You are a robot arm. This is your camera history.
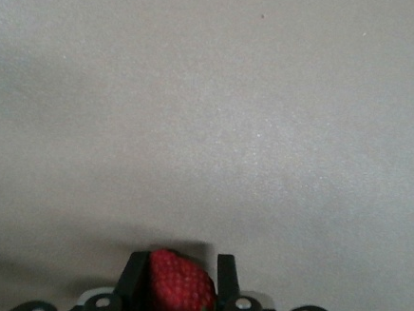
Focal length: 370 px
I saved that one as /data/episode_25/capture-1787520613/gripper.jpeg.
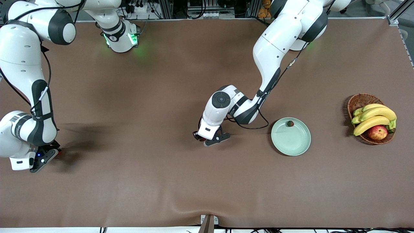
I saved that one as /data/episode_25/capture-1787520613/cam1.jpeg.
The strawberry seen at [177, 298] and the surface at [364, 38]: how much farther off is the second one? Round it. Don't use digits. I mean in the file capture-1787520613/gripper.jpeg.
Four centimetres
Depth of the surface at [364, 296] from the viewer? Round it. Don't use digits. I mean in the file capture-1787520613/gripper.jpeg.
Nineteen centimetres
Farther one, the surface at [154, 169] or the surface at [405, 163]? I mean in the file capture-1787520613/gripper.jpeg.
The surface at [405, 163]
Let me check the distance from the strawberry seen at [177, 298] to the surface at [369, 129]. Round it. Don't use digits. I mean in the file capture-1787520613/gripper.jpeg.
Twelve centimetres
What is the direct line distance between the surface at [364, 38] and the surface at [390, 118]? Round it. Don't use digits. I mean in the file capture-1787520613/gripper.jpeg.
Four centimetres
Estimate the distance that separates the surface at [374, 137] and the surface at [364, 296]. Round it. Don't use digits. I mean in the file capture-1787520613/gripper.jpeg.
Eight centimetres
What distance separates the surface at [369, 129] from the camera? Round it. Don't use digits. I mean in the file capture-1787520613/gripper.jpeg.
Eighteen centimetres
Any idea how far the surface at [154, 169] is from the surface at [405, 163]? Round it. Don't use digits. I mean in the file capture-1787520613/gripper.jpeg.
Thirteen centimetres
